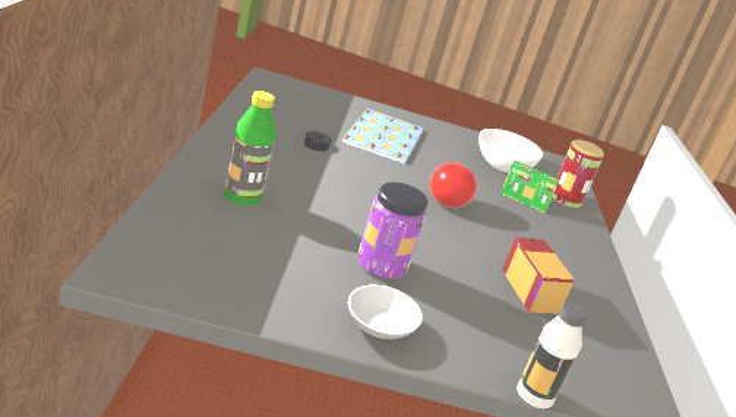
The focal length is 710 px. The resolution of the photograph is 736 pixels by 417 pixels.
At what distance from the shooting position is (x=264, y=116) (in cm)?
103.2

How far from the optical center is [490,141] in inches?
59.18

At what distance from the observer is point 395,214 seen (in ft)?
3.161

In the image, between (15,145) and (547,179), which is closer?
(15,145)

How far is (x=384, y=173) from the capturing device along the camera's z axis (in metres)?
1.304

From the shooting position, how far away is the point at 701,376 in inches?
45.24

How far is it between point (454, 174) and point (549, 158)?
0.460 meters

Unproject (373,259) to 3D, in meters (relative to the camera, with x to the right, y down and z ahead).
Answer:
(0.009, 0.071, 0.999)

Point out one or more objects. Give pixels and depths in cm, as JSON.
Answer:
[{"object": "can", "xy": [577, 173], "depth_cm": 134.3}, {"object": "bottle", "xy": [553, 357], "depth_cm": 82.5}, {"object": "book", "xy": [384, 135], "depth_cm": 143.2}, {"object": "bowl", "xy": [384, 312], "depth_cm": 94.2}]

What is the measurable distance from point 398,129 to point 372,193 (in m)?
0.294

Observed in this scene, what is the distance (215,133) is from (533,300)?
621mm

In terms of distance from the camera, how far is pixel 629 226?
160.8 cm

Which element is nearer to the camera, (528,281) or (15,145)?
(15,145)

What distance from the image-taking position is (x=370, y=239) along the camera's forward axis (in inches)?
39.13

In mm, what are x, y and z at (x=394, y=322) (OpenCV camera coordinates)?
(35, 147, 929)

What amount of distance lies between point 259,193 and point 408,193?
24.3 centimetres

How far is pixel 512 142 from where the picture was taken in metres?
1.512

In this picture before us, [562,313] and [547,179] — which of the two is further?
[547,179]
